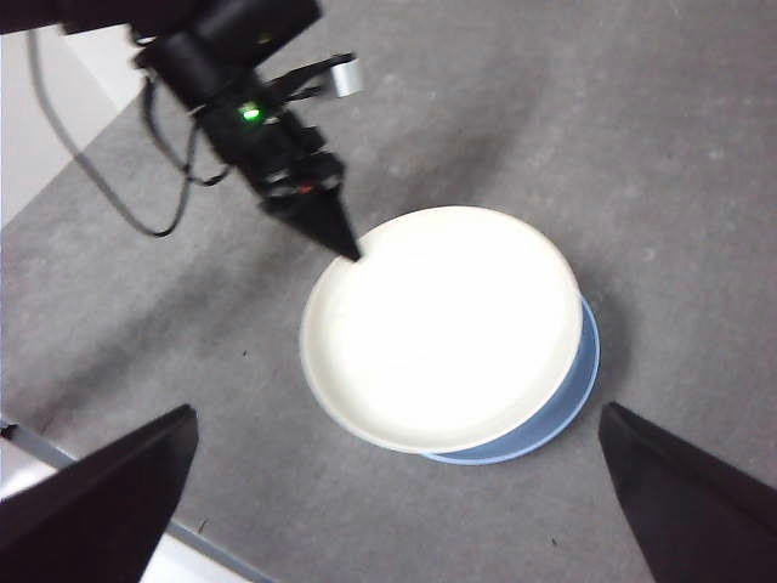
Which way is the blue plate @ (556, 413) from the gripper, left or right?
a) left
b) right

b) right

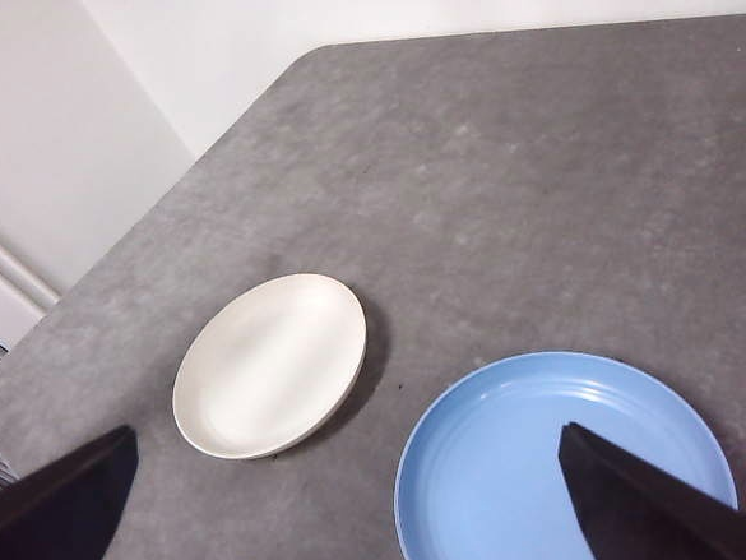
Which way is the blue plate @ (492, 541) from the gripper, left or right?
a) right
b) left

a) right

